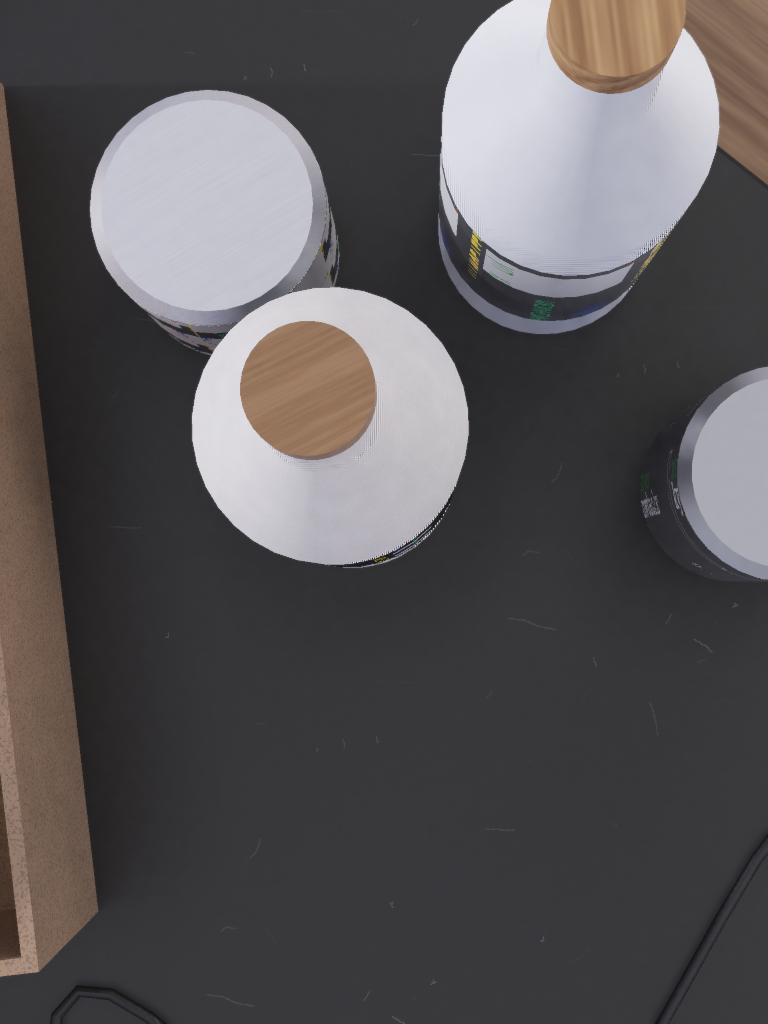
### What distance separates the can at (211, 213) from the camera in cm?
About 67.4cm

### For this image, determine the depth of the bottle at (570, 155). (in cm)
About 55.2cm

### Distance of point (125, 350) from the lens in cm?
About 78.3cm

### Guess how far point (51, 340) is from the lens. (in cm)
About 78.4cm

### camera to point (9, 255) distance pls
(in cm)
About 75.7cm

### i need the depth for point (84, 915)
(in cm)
About 74.8cm

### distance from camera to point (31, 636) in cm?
About 71.2cm

